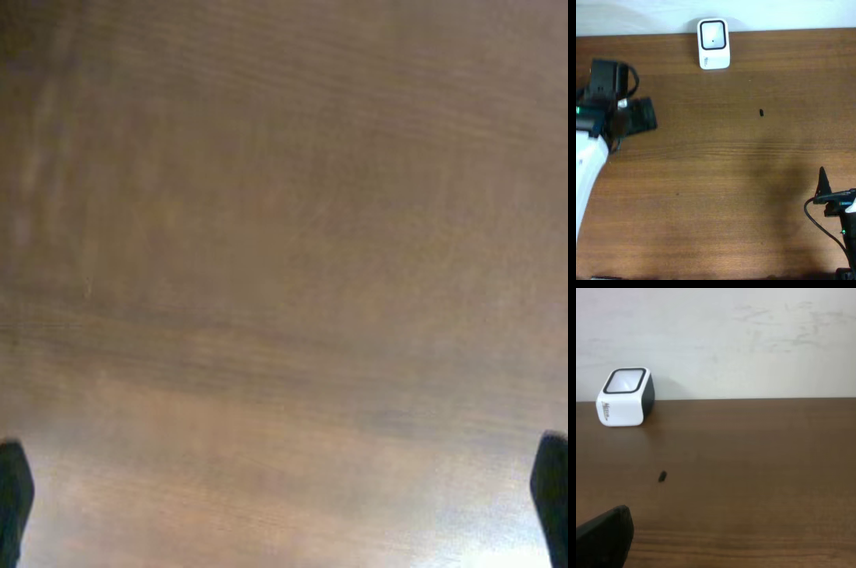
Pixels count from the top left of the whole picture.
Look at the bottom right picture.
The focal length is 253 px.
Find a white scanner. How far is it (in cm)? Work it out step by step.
Location: (624, 397)
Opposite edges: (597, 398), (653, 396)
Size in pixels = √((653 − 597)² + (398 − 396)²) = 56 px
True size ≈ 11.2 cm
Distance = focal length × true size ÷ size in pixels = 253 × 11.2 ÷ 56 = 50.6 cm
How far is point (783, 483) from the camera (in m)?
0.358
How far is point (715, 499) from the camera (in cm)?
33.5
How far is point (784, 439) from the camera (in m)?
0.460
